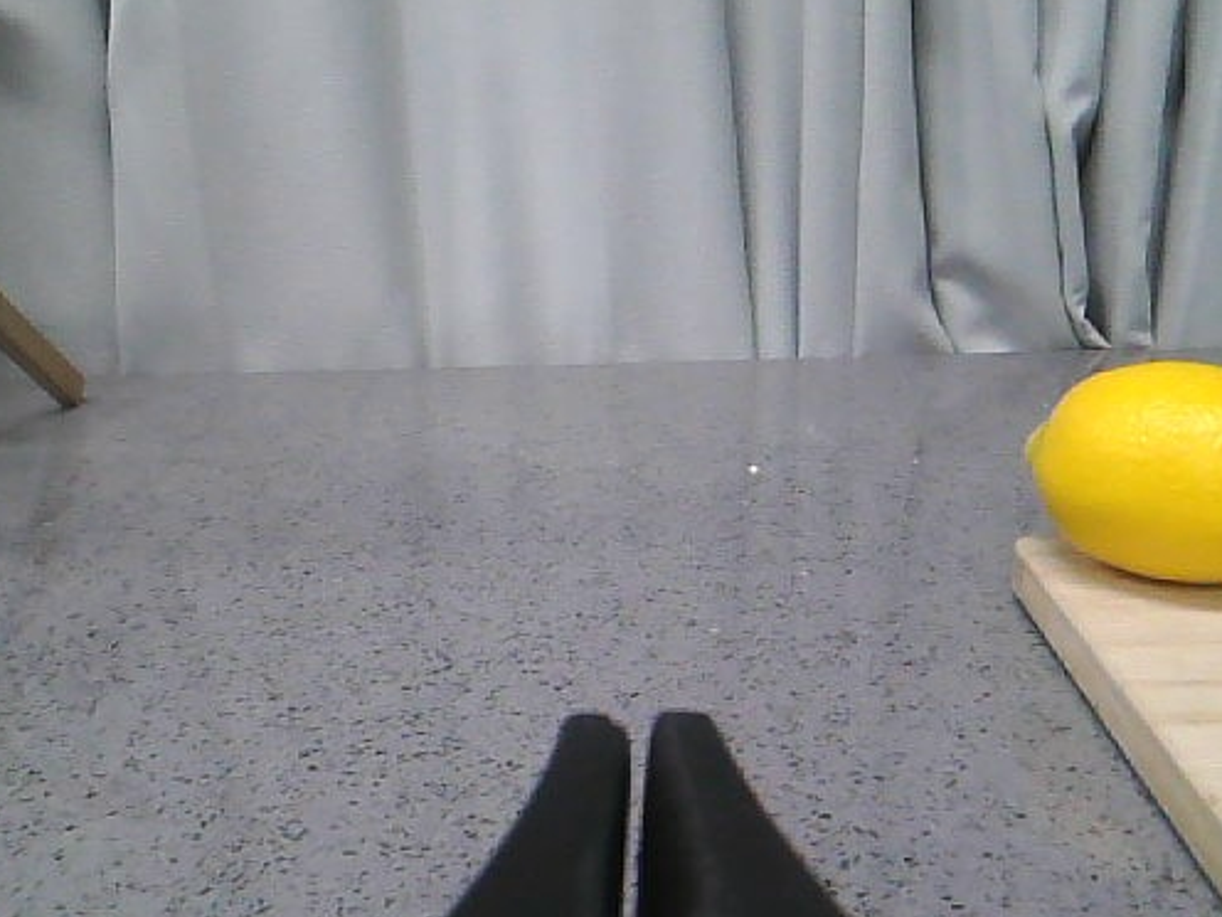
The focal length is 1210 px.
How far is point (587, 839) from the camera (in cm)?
8.7
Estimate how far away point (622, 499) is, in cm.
49.9
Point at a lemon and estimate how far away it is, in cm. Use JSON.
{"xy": [1183, 472], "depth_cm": 33.2}
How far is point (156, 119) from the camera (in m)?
0.67
